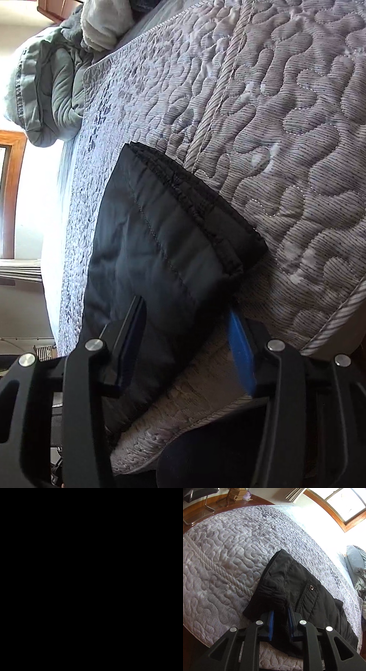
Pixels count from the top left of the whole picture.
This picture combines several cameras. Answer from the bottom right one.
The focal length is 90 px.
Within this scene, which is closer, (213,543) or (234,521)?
(213,543)

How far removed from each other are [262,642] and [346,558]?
153.5 cm

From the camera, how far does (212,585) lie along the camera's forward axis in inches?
5.43

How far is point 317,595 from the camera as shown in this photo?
205mm

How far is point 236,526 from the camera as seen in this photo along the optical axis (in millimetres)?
219

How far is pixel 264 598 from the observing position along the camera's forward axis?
11.8 cm

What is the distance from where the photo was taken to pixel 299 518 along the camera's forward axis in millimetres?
688

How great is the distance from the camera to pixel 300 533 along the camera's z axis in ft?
1.491

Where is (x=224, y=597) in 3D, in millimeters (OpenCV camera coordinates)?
(-96, 34, 142)

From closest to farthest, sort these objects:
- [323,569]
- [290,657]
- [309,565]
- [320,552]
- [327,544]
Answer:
[290,657], [309,565], [323,569], [320,552], [327,544]

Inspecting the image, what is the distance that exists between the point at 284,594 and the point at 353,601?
0.920 meters

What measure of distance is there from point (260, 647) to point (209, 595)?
0.140 m

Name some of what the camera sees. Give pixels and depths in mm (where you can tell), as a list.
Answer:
- grey-green duvet (361, 571)
- quilt (224, 547): 176 mm
- chair (195, 505)

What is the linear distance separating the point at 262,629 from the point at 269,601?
0.164 ft

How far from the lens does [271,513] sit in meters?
0.407

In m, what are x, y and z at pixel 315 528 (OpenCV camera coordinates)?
(0.488, -0.630, 0.835)

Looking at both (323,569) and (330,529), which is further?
(330,529)

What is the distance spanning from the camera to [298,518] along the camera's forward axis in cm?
67.4
